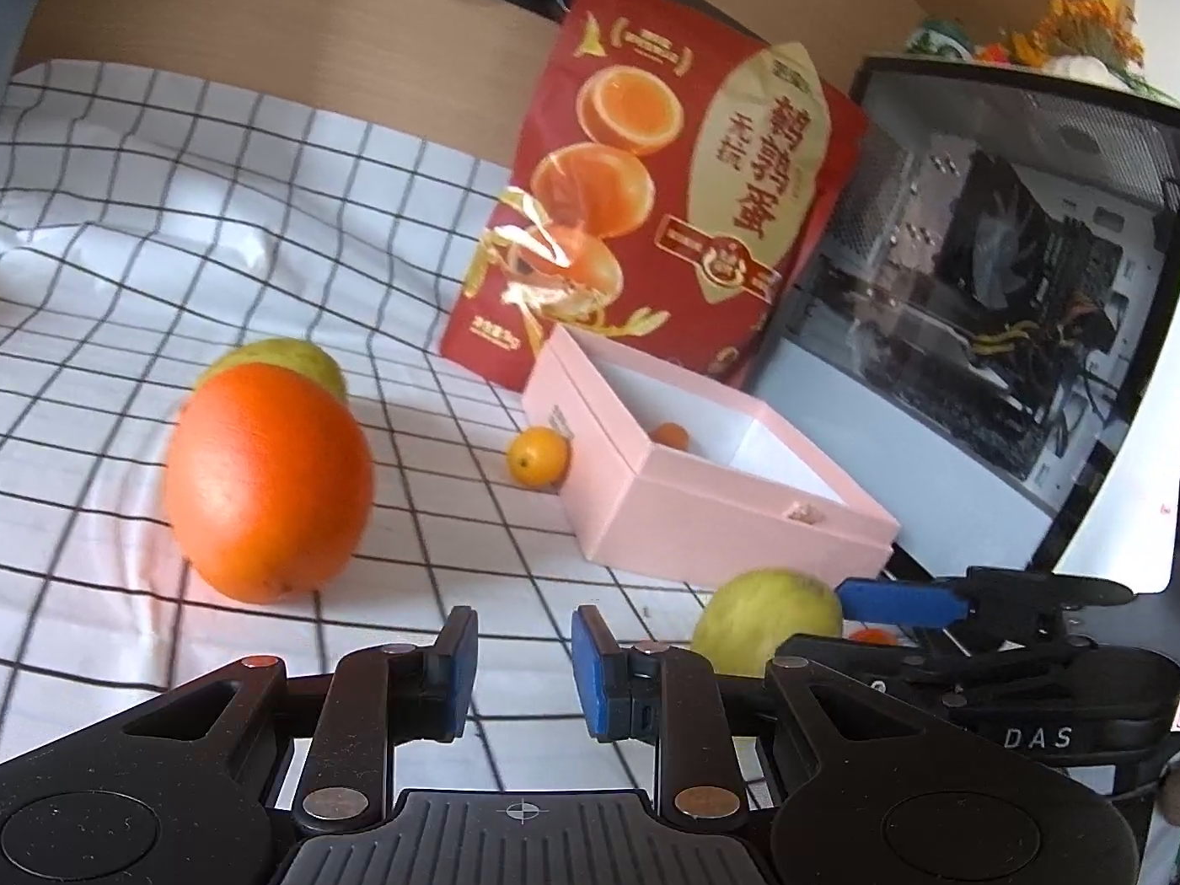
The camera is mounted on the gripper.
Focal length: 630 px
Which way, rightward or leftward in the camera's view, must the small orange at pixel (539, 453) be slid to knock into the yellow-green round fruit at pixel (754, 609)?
rightward
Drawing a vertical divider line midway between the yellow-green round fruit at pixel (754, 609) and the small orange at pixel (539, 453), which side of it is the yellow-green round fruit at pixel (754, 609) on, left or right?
right
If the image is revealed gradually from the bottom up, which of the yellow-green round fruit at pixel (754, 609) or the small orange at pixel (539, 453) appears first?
the yellow-green round fruit
